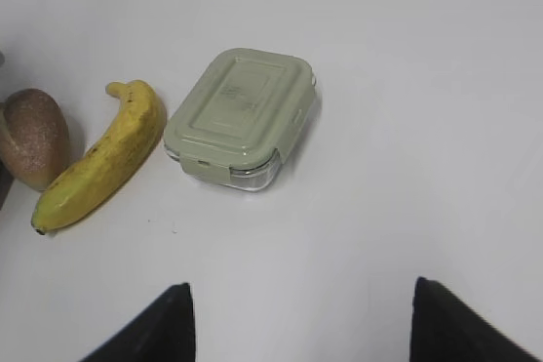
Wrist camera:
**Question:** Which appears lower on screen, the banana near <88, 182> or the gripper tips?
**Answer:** The gripper tips

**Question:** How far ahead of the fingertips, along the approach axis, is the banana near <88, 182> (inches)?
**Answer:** 10.6 inches

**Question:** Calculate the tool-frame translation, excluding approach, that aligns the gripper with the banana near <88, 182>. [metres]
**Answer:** Left by 0.167 metres / down by 0.062 metres

